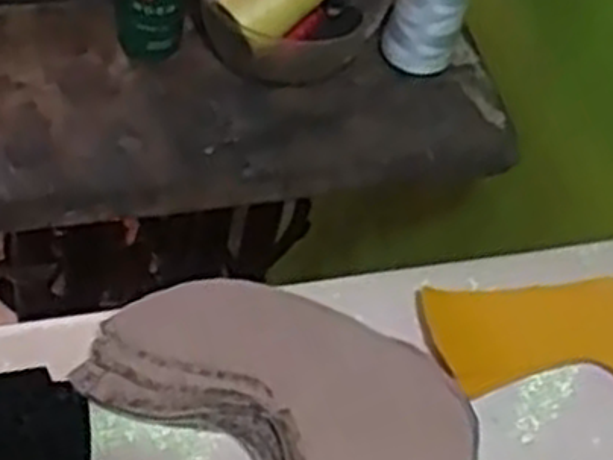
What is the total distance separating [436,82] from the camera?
72.3 centimetres

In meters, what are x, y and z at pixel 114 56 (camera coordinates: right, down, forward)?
(-0.122, -0.110, 0.680)

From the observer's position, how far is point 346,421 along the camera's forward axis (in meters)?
0.53

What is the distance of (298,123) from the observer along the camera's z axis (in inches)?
26.84

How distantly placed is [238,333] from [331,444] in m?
0.07

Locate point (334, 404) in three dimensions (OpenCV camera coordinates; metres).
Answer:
(0.012, 0.084, 0.535)

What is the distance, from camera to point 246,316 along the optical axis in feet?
1.78

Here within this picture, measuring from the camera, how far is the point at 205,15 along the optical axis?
0.66 meters

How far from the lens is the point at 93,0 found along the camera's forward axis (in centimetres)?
70.1

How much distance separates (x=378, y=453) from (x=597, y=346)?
141 millimetres

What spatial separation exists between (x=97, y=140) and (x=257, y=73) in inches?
4.39

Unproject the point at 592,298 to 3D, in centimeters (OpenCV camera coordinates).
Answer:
(14.9, 3.6, 60.3)

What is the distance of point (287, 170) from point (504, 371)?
17.7cm

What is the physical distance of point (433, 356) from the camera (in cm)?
56.1

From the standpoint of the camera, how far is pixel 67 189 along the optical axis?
24.56 inches

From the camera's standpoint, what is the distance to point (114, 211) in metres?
0.63
